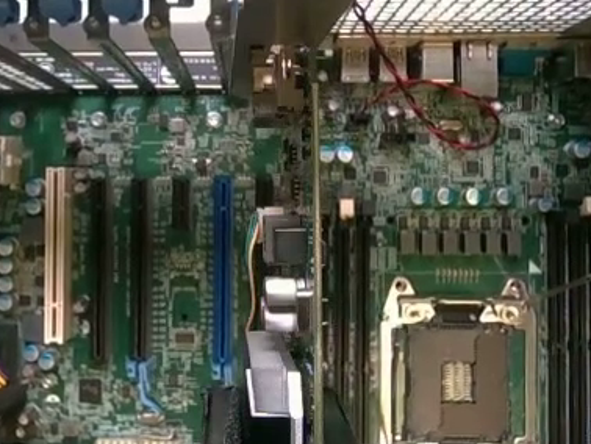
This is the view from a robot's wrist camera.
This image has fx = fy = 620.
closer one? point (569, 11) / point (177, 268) Point (569, 11).
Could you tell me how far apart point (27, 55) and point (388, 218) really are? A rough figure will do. 185 millimeters.
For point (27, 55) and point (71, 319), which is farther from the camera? Point (71, 319).
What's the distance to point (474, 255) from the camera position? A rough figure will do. 318 millimeters.
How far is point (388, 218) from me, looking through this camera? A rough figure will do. 314 millimeters.
